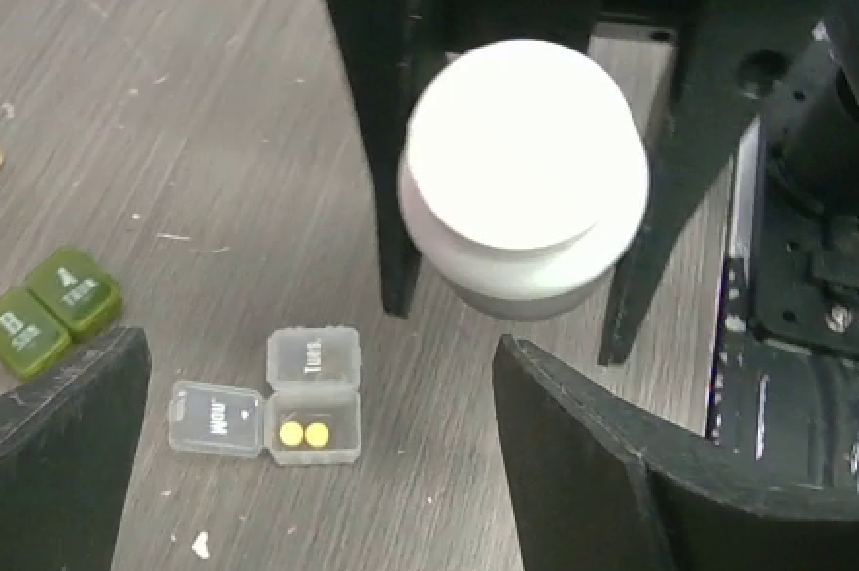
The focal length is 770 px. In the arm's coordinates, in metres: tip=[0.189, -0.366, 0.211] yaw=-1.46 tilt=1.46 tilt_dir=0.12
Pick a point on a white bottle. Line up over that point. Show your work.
White bottle: pixel (525, 162)
Where the gripper would land: (345, 557)
Error right in the picture ≈ 0.037 m
Error up in the picture ≈ 0.020 m
Picture right, in the arm's axes = (cos(yaw), sin(yaw)) = (cos(-1.46), sin(-1.46)) = (0.111, -0.994)
Picture up, in the arm's axes = (-sin(yaw), cos(yaw)) = (0.994, 0.111)
Move = error right × picture right + error up × picture up = 0.037 × (0.111, -0.994) + 0.020 × (0.994, 0.111) = (0.024, -0.035) m
Goal = tip + move = (0.189, -0.366) + (0.024, -0.035) = (0.213, -0.401) m
Distance to move = √(0.024² + (-0.035)²) = 0.042 m
Lined up before moving (within 0.02 m)? 0.042 ≥ 0.02, so no
